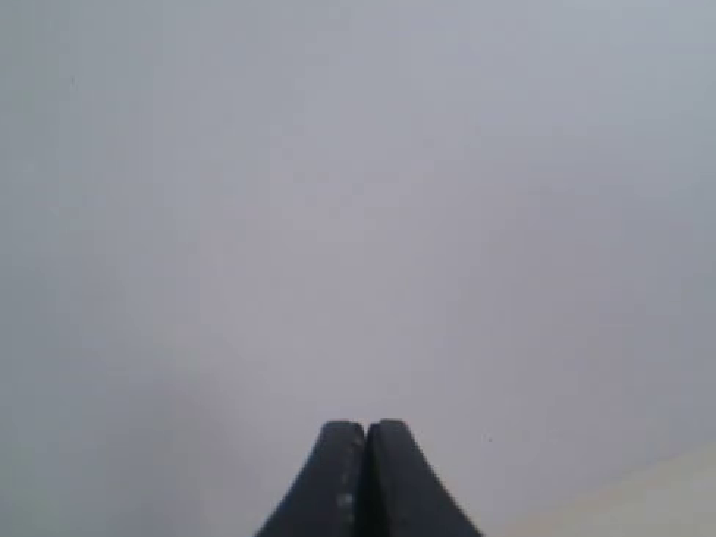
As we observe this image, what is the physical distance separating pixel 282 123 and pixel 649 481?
46.9 centimetres

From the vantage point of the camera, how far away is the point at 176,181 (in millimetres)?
649

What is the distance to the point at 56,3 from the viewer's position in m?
0.622

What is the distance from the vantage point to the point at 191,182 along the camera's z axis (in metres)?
0.649

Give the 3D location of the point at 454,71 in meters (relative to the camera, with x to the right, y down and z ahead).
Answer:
(0.085, -0.175, 0.644)

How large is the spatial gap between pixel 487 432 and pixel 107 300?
0.376m

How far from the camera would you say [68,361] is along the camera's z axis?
2.178ft

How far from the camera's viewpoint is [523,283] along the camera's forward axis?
26.61 inches

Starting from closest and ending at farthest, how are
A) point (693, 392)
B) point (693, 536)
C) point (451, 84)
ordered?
point (693, 536), point (451, 84), point (693, 392)

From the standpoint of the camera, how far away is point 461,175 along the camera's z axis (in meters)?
0.658

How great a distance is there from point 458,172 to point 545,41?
136mm

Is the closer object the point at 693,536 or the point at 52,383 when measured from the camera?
the point at 693,536

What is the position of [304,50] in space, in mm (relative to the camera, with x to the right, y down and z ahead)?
(-47, -191, 636)

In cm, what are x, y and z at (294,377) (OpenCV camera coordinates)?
(-6.0, 10.2, 67.6)

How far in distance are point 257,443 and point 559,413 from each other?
0.290m

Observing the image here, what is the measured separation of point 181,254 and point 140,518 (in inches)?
10.12

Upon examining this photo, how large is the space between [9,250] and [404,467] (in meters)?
0.641

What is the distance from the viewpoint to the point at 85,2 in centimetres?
62.3

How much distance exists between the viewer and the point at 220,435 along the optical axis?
68.0 cm

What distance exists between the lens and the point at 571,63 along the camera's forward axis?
0.648 metres

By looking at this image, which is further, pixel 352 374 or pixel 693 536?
pixel 352 374

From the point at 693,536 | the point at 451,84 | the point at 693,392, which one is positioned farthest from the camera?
the point at 693,392
